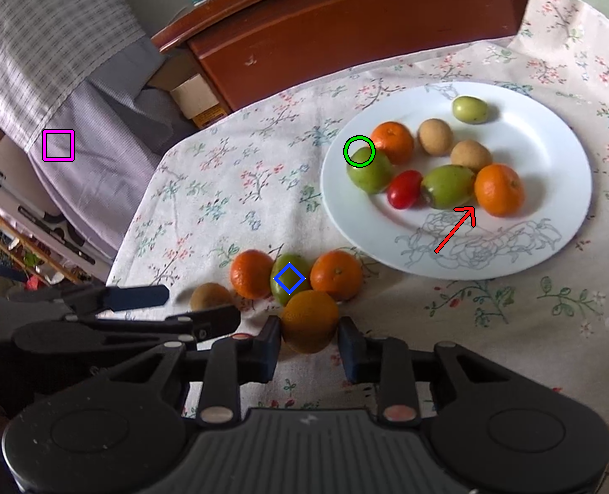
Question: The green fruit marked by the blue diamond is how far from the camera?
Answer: 18.3 cm

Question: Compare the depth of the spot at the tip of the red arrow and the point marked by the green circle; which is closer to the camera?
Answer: the spot at the tip of the red arrow

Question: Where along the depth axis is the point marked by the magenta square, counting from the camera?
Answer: 43.6 cm

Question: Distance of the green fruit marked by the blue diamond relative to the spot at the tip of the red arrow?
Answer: 12.3 cm

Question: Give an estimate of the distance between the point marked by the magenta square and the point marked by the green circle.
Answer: 57.8 cm

